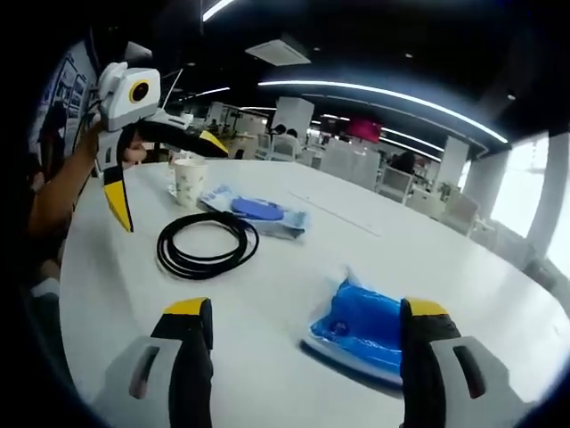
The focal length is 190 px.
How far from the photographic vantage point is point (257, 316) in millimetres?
167

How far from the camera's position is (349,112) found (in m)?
4.62

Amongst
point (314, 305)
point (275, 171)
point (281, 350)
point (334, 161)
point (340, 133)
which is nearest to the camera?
point (281, 350)

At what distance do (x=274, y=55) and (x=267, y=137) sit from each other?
1710mm

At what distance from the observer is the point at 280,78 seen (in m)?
3.82

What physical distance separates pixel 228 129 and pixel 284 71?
2173 mm

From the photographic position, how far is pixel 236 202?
1.187 feet

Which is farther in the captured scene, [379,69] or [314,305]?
[379,69]

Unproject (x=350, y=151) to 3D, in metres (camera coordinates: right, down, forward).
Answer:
(0.384, -0.538, 1.450)

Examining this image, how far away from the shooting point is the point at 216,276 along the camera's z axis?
0.20m

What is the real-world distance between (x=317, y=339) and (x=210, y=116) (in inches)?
225.92

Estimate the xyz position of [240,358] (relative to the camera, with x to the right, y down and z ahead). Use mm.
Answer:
(-52, 117, 120)

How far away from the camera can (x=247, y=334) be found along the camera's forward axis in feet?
0.47

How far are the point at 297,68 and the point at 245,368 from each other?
4617 millimetres

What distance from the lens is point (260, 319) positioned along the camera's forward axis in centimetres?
16.4

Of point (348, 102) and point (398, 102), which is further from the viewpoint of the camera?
point (348, 102)

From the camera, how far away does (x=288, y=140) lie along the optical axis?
2.96m
